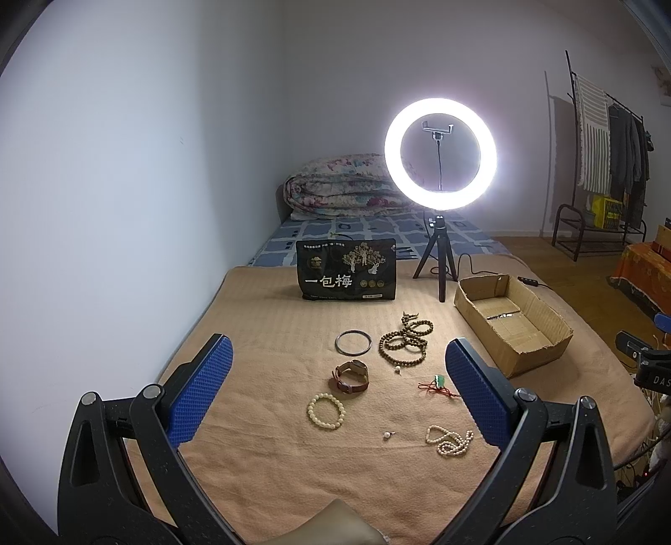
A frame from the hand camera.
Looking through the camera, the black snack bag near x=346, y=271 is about 61 centimetres away.
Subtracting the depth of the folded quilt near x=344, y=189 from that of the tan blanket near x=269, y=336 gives -80 centimetres.
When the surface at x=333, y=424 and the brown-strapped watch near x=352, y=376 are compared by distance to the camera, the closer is the surface at x=333, y=424.
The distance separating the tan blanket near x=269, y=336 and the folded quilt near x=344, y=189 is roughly 98 centimetres.
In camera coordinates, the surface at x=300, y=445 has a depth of 30 centimetres.
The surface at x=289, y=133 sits 155 centimetres from the camera.
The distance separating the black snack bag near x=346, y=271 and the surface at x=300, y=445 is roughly 40 centimetres.
